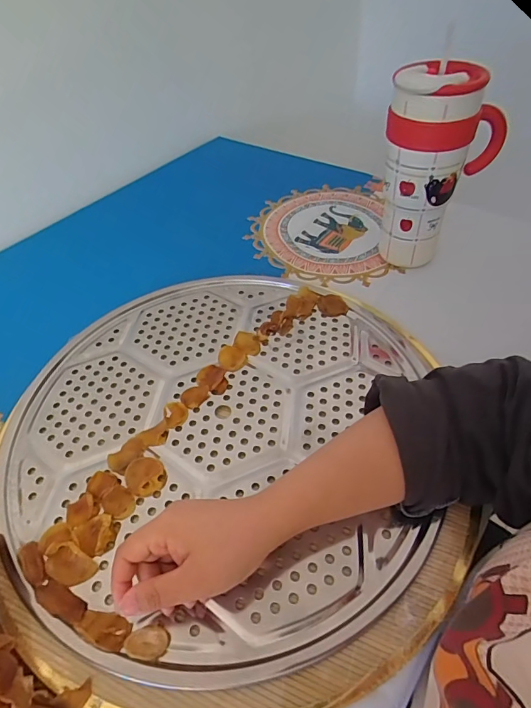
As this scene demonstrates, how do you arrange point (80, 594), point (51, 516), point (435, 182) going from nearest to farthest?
point (80, 594), point (51, 516), point (435, 182)

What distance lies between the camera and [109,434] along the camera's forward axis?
44.7cm

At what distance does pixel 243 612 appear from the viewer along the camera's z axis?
13.17 inches

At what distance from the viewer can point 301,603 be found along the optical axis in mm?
337

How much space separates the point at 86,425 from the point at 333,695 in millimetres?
332

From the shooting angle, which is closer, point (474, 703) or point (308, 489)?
point (474, 703)

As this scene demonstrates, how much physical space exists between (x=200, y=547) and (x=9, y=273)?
555 mm

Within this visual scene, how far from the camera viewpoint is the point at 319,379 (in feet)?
1.582

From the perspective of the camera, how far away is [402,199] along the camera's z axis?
539 mm

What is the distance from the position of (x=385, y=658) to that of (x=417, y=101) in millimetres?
517

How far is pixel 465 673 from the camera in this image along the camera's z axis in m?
0.247

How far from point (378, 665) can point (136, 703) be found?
0.578 feet

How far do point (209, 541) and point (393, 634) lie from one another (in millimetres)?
159

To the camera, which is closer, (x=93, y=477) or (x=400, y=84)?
(x=93, y=477)

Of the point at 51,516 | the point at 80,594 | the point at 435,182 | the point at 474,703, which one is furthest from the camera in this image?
the point at 435,182

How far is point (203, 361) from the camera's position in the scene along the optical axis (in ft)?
1.661

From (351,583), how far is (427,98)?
47.8 cm

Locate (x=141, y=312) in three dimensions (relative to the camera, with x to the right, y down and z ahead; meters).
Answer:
(-0.170, -0.056, 0.577)

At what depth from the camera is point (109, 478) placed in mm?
410

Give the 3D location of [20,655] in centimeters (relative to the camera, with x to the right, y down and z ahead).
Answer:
(-18.8, 23.1, 32.3)

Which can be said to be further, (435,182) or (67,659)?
(435,182)

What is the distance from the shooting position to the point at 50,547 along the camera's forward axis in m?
0.366

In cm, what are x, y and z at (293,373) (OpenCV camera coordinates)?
(3.2, 2.3, 49.0)
